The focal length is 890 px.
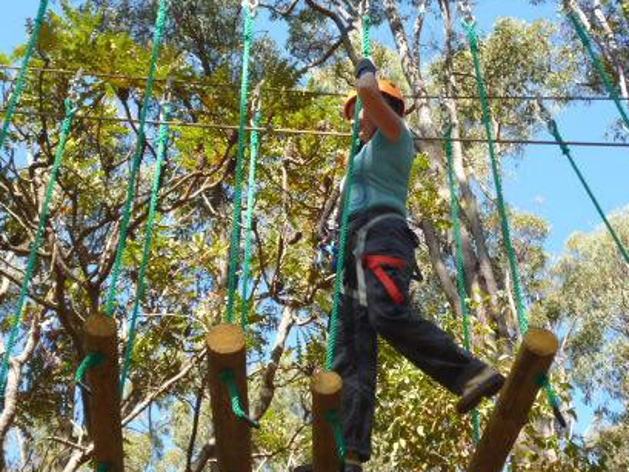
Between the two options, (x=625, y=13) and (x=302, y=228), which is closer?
(x=302, y=228)

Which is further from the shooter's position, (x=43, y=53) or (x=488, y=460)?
(x=43, y=53)

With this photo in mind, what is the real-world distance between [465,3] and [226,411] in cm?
238

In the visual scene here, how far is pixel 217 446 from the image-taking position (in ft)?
8.35

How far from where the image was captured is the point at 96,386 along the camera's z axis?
2.41 meters

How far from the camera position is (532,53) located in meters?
13.3

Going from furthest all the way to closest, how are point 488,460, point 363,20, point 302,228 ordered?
point 302,228 > point 363,20 > point 488,460

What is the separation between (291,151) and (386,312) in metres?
3.49

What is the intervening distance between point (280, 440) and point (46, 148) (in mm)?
3086

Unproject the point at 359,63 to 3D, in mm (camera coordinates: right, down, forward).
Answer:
(149, -574, 2988)

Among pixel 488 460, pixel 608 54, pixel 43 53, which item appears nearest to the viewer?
pixel 488 460

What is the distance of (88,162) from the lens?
245 inches

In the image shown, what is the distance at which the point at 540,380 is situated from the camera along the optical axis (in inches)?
92.8

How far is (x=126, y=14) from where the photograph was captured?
10.9 meters

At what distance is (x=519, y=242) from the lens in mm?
16867

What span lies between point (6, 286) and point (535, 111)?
8.08 metres

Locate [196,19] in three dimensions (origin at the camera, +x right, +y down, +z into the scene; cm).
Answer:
(-135, -247, 1026)

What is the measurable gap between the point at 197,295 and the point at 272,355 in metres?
1.56

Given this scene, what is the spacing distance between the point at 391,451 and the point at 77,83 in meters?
2.87

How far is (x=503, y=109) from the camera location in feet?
43.0

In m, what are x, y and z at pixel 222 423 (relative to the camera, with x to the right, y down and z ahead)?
(-0.26, 0.52, 2.46)

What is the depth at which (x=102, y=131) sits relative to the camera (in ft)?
19.8

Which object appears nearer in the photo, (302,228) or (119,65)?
(119,65)
